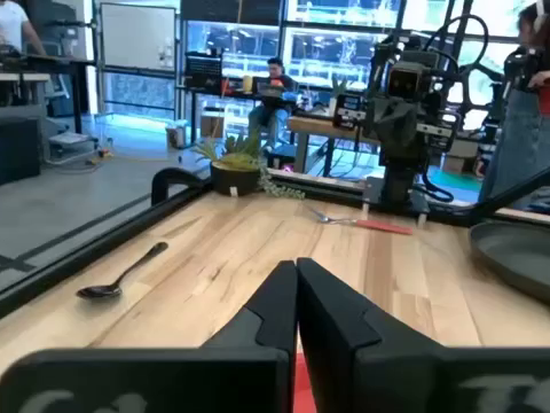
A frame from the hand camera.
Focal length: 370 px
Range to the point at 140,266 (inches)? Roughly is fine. 18 in from the camera.
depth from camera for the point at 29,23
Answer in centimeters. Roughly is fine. The camera is 305 cm from the point at 29,23.
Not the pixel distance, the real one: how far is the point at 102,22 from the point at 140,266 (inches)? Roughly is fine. approx 184 in
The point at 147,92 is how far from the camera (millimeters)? Roughly 4296 mm.
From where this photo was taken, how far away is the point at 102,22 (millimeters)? About 4163 mm from the camera.
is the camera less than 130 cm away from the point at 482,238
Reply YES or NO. YES
